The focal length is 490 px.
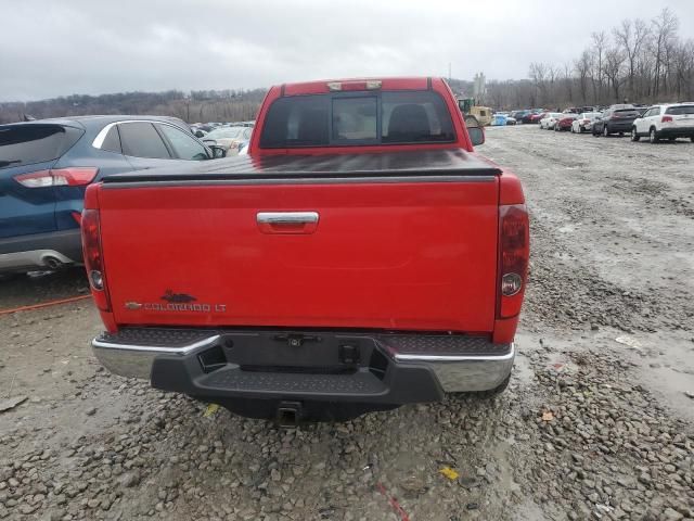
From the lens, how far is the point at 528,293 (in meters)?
5.09

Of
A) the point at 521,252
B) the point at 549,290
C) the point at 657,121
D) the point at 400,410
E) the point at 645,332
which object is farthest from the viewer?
the point at 657,121

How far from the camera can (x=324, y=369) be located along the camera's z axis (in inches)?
96.7

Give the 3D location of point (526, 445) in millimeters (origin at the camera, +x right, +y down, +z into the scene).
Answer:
(1034, 1065, 2830)

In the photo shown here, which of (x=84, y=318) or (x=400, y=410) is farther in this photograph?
(x=84, y=318)

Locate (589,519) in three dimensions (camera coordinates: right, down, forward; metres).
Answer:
(1.14, 1.21, 2.31)

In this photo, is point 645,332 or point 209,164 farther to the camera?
point 645,332

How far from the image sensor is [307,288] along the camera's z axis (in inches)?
91.5

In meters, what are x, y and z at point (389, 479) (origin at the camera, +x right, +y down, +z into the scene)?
(0.23, 1.17, 2.64)

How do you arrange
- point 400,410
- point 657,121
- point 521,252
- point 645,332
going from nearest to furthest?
point 521,252
point 400,410
point 645,332
point 657,121

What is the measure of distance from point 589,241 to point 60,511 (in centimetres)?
669

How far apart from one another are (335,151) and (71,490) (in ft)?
10.3

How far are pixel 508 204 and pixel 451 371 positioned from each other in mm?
780

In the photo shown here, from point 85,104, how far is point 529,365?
58105 millimetres

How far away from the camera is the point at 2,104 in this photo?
33.8 metres

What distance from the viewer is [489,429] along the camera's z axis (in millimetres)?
3000

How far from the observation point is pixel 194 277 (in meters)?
2.41

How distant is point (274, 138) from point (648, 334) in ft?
12.1

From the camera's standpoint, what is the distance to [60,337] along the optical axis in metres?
4.46

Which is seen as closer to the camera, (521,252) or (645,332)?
(521,252)

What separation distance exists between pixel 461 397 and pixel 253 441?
1395 mm

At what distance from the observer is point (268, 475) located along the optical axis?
2684 millimetres

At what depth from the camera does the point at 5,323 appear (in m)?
4.79
